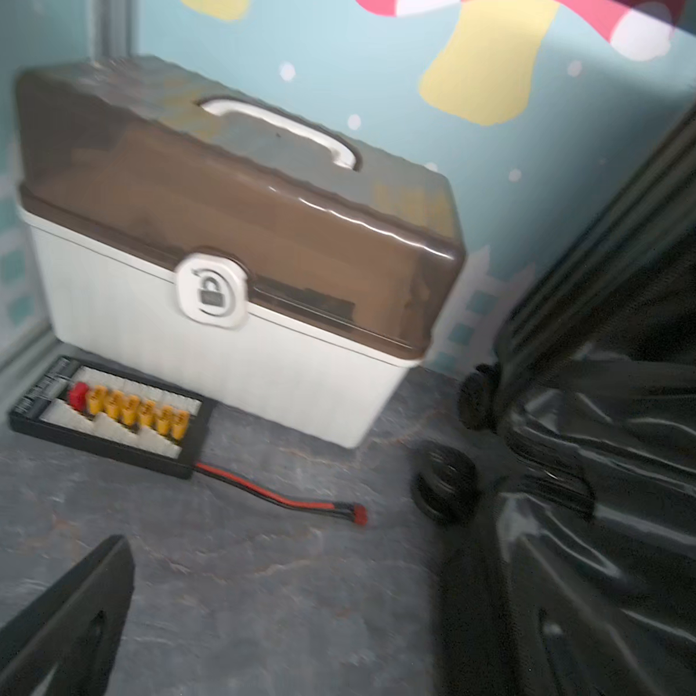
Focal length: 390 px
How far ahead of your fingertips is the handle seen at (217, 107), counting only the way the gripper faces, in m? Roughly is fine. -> About 0.30 m.
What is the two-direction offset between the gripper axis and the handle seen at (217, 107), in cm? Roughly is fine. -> Left by 8 cm and up by 10 cm.
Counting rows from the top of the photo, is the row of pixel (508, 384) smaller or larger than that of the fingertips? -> Smaller.
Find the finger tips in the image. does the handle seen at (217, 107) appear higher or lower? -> Higher.
